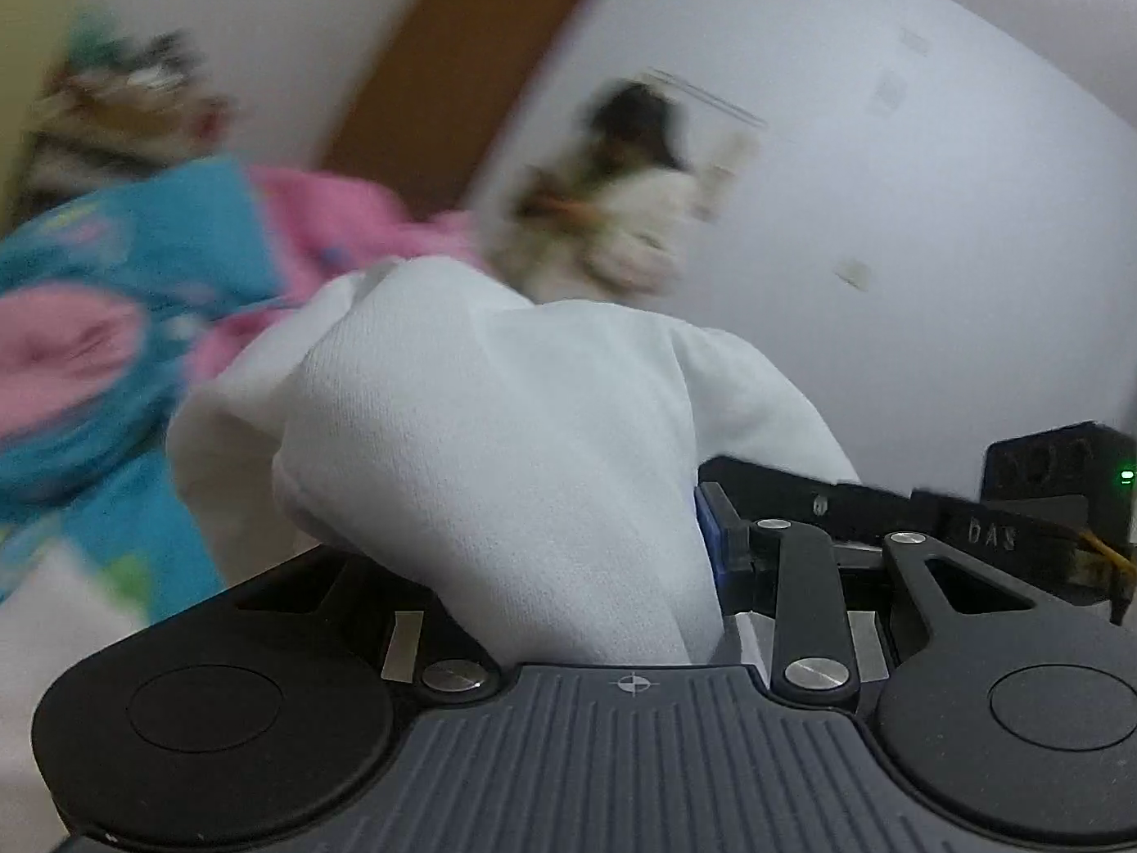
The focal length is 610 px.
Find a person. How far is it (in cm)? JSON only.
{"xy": [618, 209], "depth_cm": 152.1}
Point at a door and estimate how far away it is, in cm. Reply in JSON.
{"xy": [462, 62], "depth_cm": 225.0}
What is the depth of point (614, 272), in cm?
152.8
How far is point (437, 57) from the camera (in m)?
2.266
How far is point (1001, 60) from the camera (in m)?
1.909
